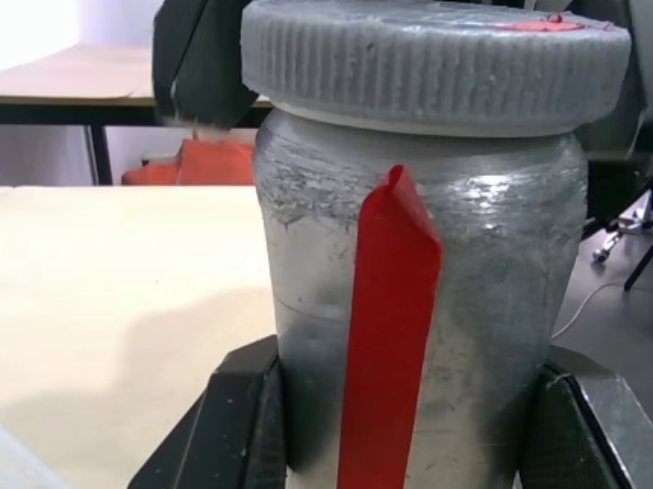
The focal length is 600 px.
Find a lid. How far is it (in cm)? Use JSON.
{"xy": [434, 67], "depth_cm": 5.9}
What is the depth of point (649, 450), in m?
0.065
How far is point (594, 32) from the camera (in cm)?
6.4
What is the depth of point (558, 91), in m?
0.063
